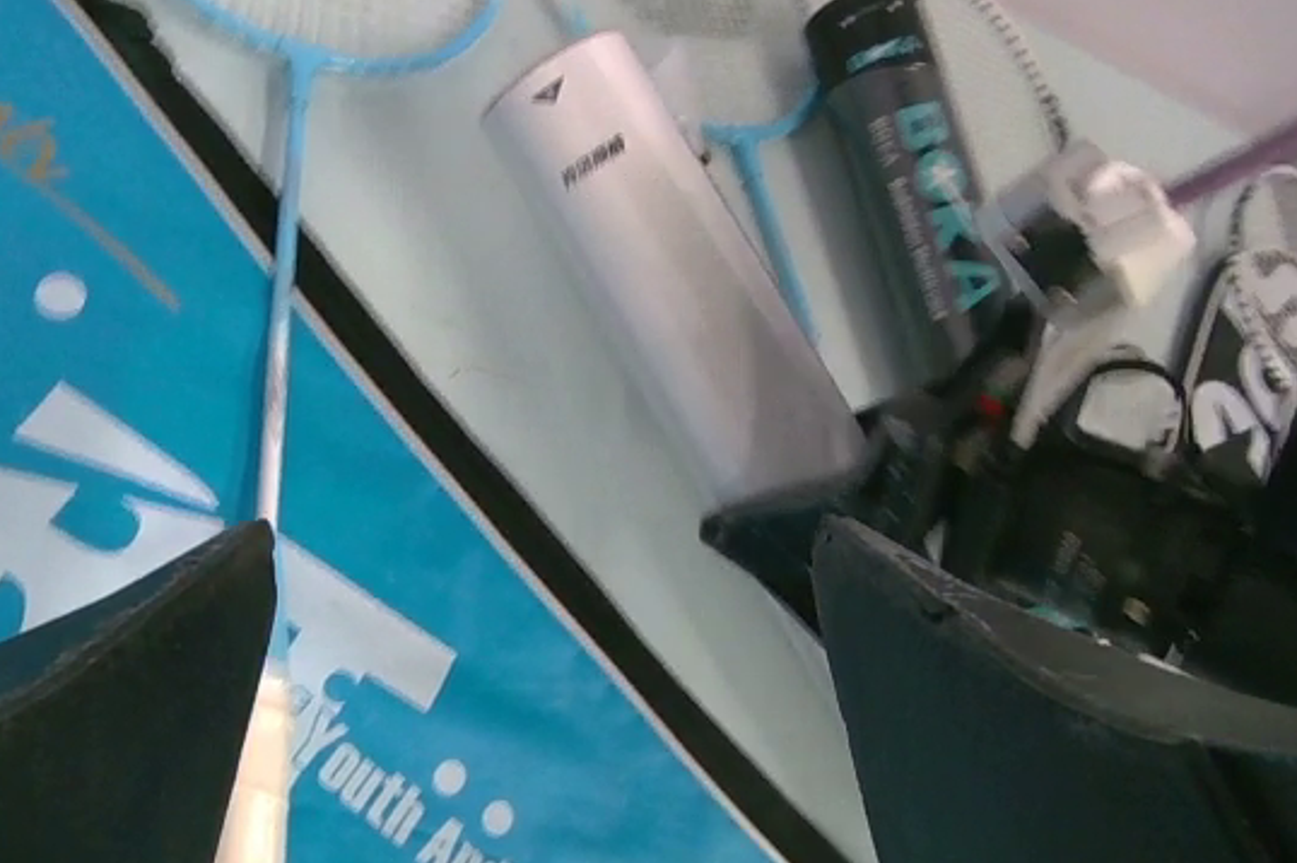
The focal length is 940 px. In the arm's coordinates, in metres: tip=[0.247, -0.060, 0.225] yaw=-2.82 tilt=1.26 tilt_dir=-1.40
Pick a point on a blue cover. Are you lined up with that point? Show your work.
Blue cover: pixel (20, 302)
Going straight down, the gripper lands at: (290, 668)
Error right in the image ≈ -0.104 m
Error up in the image ≈ 0.118 m
Image right, in the arm's axes = (cos(yaw), sin(yaw)) = (cos(-2.82), sin(-2.82)) = (-0.949, -0.316)
Image up, in the arm's axes = (-sin(yaw), cos(yaw)) = (0.316, -0.949)
Move = error right * image right + error up * image up = -0.104 * (-0.949, -0.316) + 0.118 * (0.316, -0.949) = (0.136, -0.079) m
Target = tip + move = (0.247, -0.060) + (0.136, -0.079) = (0.383, -0.139) m
Distance to move = sqrt(0.136^2 + (-0.079)^2) = 0.157 m
Lined up (within 0.02 m)? 0.157 >= 0.02, so no
